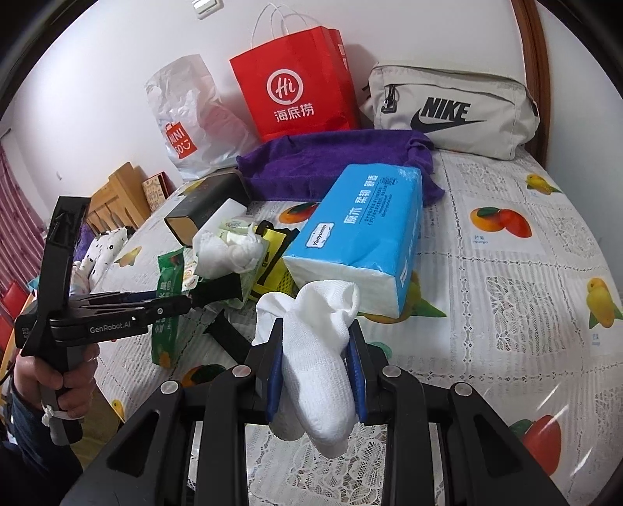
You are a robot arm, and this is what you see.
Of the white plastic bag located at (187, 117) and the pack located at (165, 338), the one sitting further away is the white plastic bag.
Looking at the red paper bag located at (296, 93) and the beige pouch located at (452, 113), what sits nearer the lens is the beige pouch.
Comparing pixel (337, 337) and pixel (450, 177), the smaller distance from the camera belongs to pixel (337, 337).
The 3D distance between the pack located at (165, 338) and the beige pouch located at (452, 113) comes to 53.0cm.
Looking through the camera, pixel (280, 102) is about 43.4cm away.
